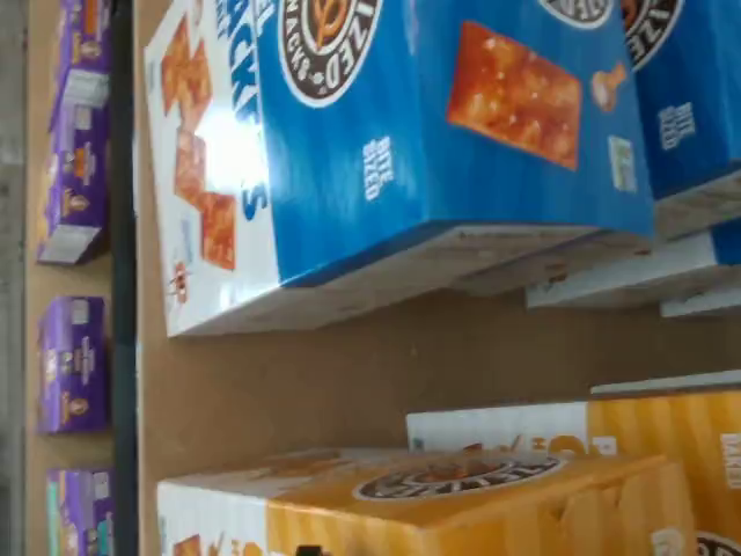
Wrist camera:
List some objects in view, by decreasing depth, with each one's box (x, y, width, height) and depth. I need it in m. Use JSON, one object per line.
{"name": "purple snack box", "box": [50, 0, 61, 130], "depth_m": 0.789}
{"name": "purple snack box", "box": [37, 104, 72, 160], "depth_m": 0.752}
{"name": "purple snack box", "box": [38, 297, 71, 136], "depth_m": 0.713}
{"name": "purple snack box", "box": [46, 469, 67, 87], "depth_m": 0.702}
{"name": "blue snack box", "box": [660, 277, 81, 40], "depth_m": 0.479}
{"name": "blue snack box", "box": [527, 219, 214, 89], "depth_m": 0.337}
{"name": "blue snack box", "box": [623, 0, 118, 239], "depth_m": 0.225}
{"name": "yellow snack box", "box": [408, 387, 333, 169], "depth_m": 0.223}
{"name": "blue snack box", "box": [145, 0, 508, 335], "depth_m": 0.189}
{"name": "yellow snack box", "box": [157, 449, 540, 107], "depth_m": 0.167}

